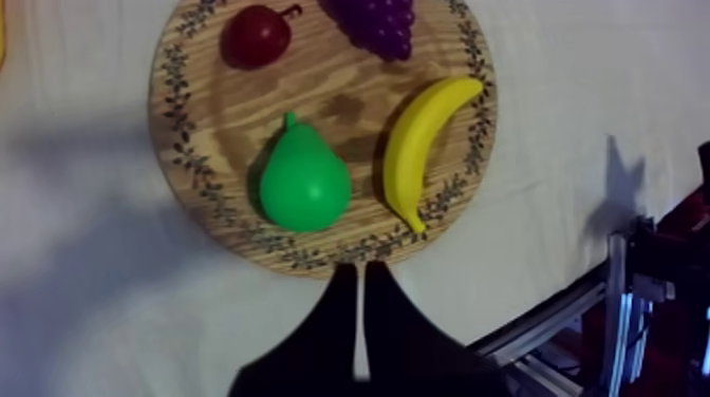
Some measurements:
farther object (the board near (169, 115) | the point at (679, 220)) = point at (679, 220)
the pear near (304, 185) distance to camera (cm) = 30.0
the point at (216, 83) z distance from camera (cm) = 31.8
